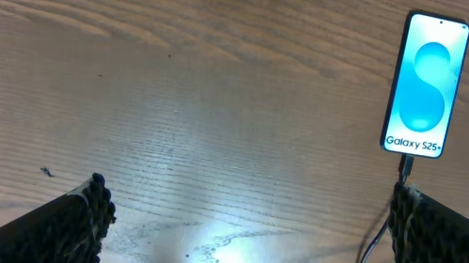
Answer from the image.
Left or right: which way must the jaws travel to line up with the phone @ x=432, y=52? right
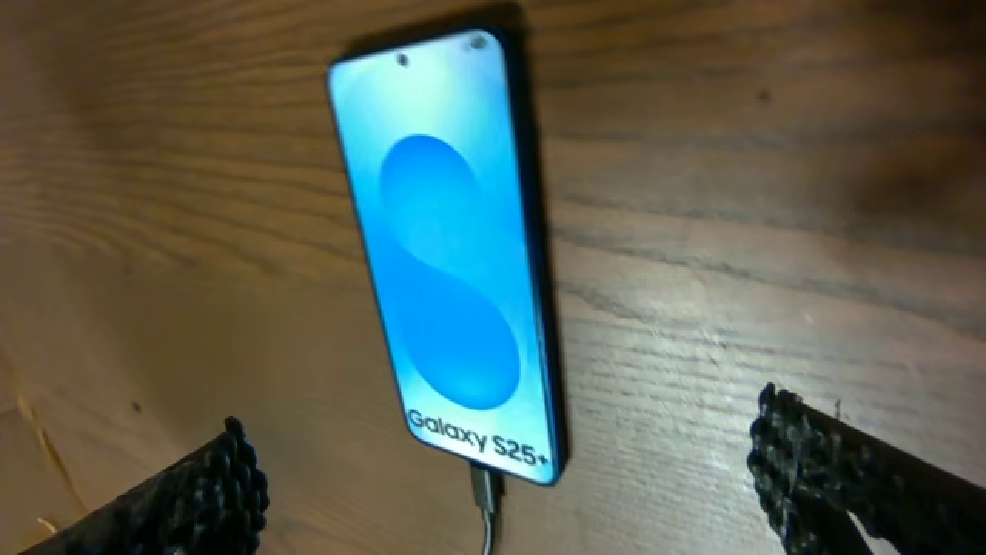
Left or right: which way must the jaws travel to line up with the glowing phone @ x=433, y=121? left
